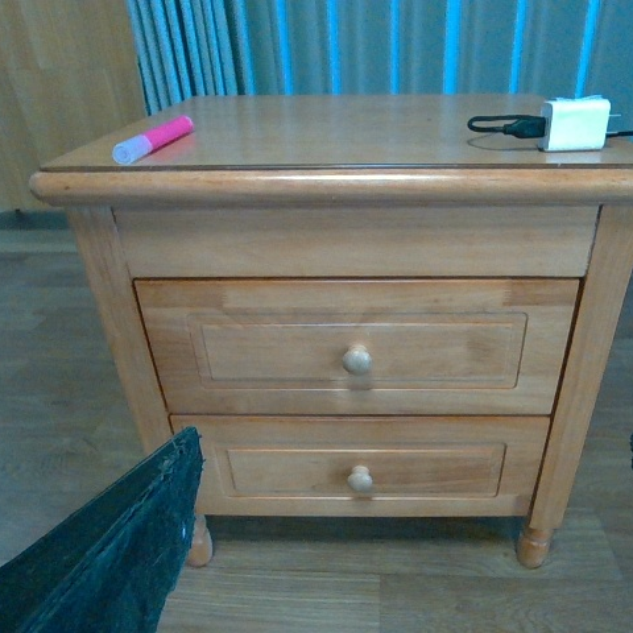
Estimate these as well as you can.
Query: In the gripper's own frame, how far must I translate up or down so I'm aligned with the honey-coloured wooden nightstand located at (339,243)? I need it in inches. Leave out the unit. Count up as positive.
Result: -3
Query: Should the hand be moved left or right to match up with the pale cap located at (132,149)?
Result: left
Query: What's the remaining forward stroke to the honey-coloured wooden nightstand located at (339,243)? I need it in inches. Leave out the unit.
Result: 12
